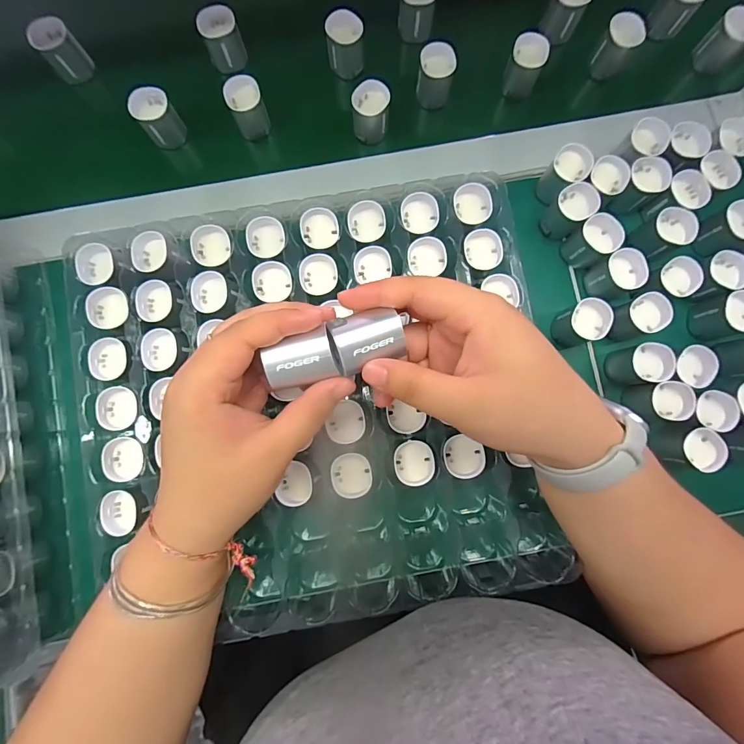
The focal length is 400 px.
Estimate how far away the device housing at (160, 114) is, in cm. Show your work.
Edge pixels: (138, 87), (175, 149)
Physical size: about 6.0 cm
Apparent size = sqrt((175 - 138)^2 + (149 - 87)^2) = 72 px
Depth = focal length * physical size / apparent size = 400 * 6.0 / 72 = 33.3 cm
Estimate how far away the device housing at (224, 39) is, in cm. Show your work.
Edge pixels: (210, 5), (232, 73)
Physical size: about 6.1 cm
Apparent size = sqrt((232 - 210)^2 + (73 - 5)^2) = 71 px
Depth = focal length * physical size / apparent size = 400 * 6.1 / 71 = 34.4 cm
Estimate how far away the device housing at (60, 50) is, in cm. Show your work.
Edge pixels: (36, 18), (85, 82)
Physical size: about 6.9 cm
Apparent size = sqrt((85 - 36)^2 + (82 - 18)^2) = 81 px
Depth = focal length * physical size / apparent size = 400 * 6.9 / 81 = 34.1 cm
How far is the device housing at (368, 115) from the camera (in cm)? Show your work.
Edge pixels: (370, 78), (370, 144)
Physical size: about 5.5 cm
Apparent size = 144 - 78 = 66 px
Depth = focal length * physical size / apparent size = 400 * 5.5 / 66 = 33.3 cm
